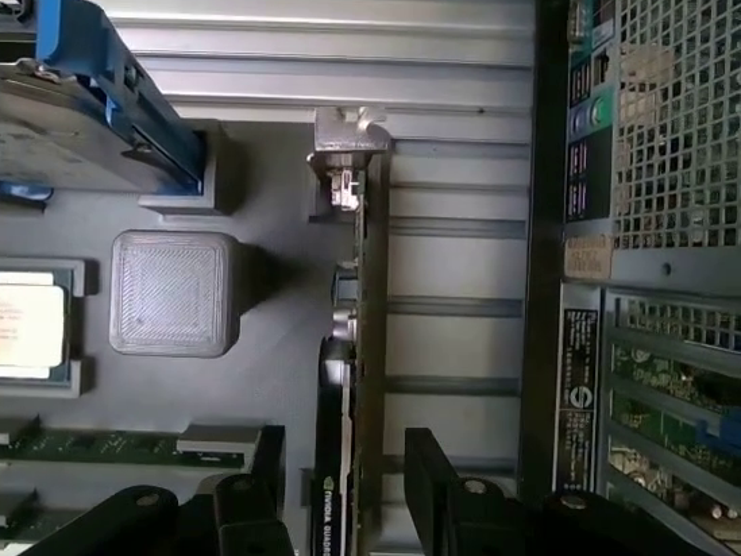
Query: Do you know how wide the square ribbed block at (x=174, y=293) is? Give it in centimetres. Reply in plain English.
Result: To fit around the square ribbed block at (x=174, y=293), the fingers should spread 2.8 cm.
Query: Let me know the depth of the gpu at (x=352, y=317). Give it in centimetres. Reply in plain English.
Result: From where the picture was taken, the gpu at (x=352, y=317) is about 18.1 cm away.
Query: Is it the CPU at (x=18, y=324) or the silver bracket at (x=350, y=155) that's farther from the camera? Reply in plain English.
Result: Of the CPU at (x=18, y=324) and the silver bracket at (x=350, y=155), the one with the larger depth is the CPU.
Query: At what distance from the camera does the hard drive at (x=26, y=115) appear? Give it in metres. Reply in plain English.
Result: The distance from the camera to the hard drive at (x=26, y=115) is 0.133 m.
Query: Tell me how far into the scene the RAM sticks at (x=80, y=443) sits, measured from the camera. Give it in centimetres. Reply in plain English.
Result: From the viewpoint of this photo, the RAM sticks at (x=80, y=443) is 24.0 cm away.
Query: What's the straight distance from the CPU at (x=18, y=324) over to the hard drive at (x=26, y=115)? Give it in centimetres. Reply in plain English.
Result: The distance from the CPU at (x=18, y=324) to the hard drive at (x=26, y=115) is 14.1 cm.
